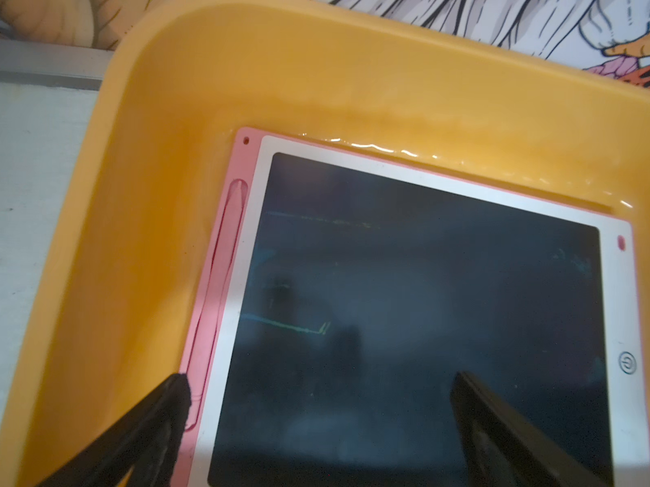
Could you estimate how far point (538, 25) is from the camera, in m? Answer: 0.177m.
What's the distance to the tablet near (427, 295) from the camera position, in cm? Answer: 16.6cm.
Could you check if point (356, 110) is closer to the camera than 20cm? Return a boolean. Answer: True
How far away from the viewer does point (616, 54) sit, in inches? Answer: 7.9in.
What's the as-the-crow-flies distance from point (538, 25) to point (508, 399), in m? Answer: 0.224m.
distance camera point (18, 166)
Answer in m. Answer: 0.147m.
